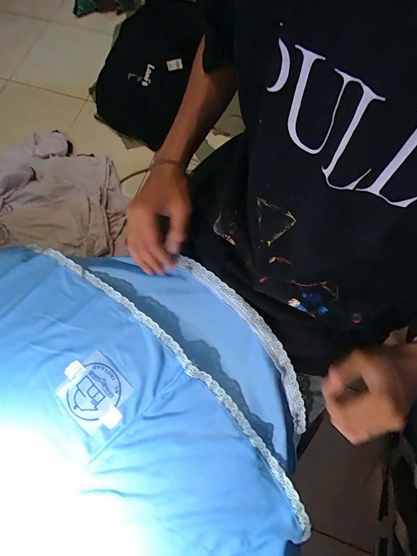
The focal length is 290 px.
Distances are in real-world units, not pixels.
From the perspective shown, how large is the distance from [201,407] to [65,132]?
1.28 m

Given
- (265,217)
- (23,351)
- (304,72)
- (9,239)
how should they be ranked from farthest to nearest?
(9,239), (23,351), (265,217), (304,72)

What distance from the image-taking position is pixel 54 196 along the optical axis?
3.593ft

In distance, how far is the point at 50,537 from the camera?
0.36 metres

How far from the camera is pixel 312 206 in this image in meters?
0.28

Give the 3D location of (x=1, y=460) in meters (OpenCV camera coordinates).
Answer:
(-0.275, 0.243, 0.382)

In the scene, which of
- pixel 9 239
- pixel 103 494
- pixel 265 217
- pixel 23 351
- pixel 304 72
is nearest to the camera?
pixel 304 72

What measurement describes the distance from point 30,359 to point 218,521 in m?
0.33

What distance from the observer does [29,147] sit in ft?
3.79

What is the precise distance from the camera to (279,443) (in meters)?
0.39

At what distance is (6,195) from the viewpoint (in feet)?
3.50

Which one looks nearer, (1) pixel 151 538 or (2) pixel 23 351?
(1) pixel 151 538

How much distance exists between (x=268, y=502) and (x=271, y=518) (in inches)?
0.65

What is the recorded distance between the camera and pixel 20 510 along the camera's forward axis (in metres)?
0.37

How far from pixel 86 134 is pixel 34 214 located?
430mm

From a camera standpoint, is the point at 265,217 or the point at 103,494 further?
the point at 103,494

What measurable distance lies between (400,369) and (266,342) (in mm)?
149

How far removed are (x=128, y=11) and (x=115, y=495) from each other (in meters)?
1.86

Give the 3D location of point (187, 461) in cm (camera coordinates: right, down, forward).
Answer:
(-2.7, 23.6, 36.9)

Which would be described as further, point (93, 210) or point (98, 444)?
point (93, 210)

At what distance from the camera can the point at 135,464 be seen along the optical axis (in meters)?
0.37

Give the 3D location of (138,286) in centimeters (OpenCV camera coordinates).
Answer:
(-10.9, 1.3, 44.8)

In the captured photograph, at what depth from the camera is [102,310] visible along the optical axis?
42.5 cm
